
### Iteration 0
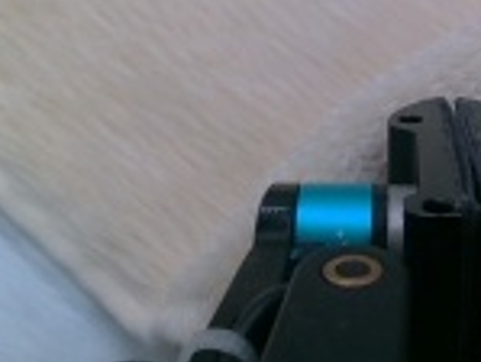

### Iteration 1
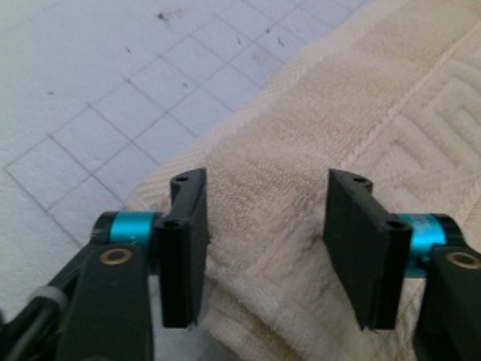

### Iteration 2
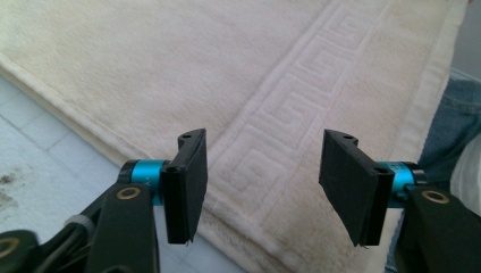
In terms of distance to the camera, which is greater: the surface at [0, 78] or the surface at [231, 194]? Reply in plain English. The farther one is the surface at [0, 78].
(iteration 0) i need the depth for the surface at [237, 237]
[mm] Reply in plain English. Close to 111 mm.
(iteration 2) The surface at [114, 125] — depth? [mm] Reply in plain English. Depth: 143 mm.
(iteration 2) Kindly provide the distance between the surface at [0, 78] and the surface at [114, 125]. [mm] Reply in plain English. Straight line: 85 mm.
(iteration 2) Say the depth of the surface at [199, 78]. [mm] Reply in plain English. Roughly 166 mm.
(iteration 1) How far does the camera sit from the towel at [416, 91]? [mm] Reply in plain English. The camera is 166 mm from the towel at [416, 91].
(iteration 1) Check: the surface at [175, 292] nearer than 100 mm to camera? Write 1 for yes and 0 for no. 1
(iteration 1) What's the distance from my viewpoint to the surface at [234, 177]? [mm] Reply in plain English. Approximately 114 mm.
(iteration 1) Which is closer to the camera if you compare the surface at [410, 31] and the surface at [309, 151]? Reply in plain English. The surface at [309, 151] is nearer.
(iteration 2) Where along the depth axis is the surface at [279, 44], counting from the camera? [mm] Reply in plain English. Its depth is about 189 mm.
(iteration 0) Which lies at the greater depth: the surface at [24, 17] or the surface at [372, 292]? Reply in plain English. It would be the surface at [24, 17].
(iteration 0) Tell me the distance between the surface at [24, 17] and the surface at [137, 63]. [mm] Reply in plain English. My estimate is 28 mm.
